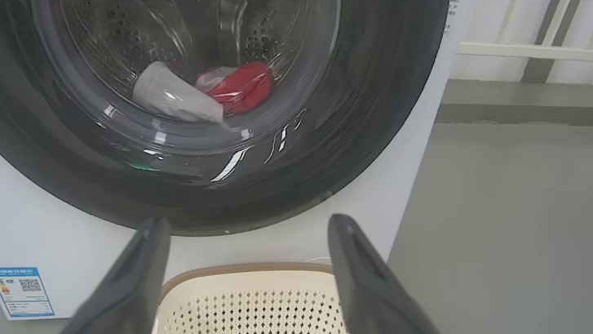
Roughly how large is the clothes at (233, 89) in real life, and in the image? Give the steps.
Physical size ≈ 8.7 cm
Edge pixels: (208, 95), (272, 81)
Apparent size = sqrt((272 - 208)^2 + (95 - 81)^2) = 66 px
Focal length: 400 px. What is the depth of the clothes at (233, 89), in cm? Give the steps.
Depth = focal length * physical size / apparent size = 400 * 8.7 / 66 = 52.7 cm
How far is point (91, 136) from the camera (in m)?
0.43
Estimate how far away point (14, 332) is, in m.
0.60
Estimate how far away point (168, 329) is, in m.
0.52
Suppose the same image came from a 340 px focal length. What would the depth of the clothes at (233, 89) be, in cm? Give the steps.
Depth = focal length * physical size / apparent size = 340 * 8.7 / 66 = 44.8 cm
